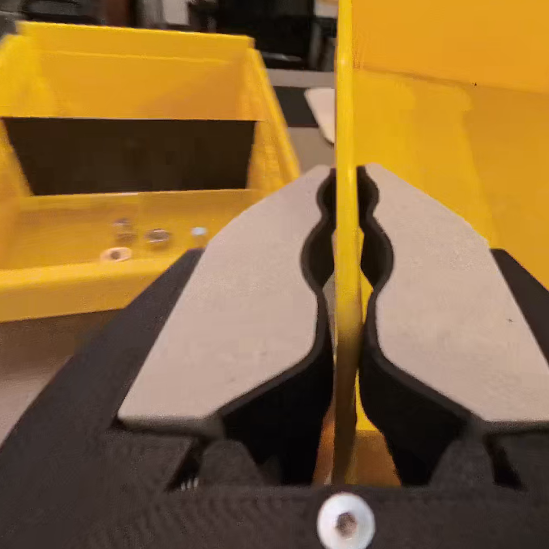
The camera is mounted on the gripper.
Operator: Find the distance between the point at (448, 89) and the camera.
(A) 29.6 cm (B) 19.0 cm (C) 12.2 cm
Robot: A
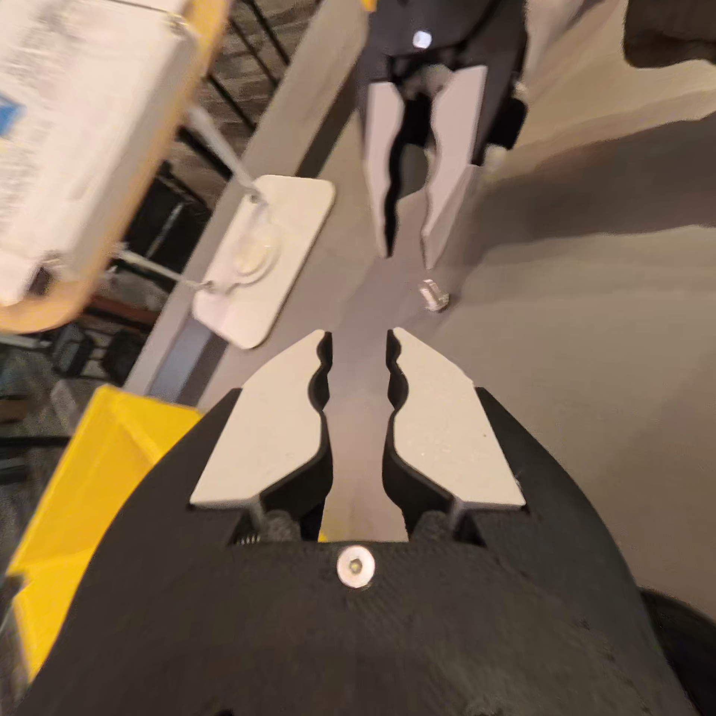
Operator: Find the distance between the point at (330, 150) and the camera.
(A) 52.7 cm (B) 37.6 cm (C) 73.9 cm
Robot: B
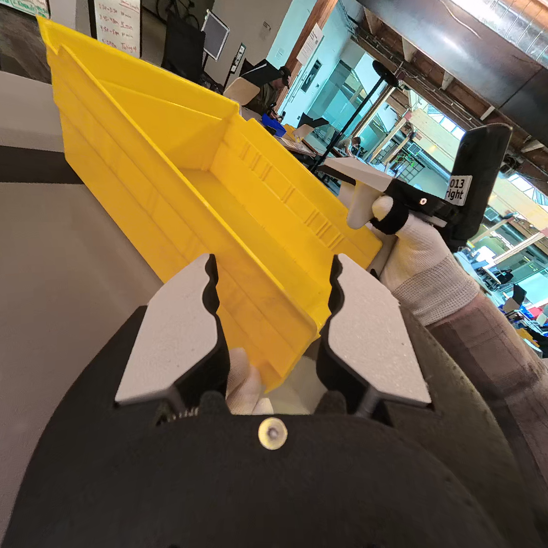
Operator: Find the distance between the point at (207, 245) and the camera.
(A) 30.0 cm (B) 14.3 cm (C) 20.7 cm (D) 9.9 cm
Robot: B
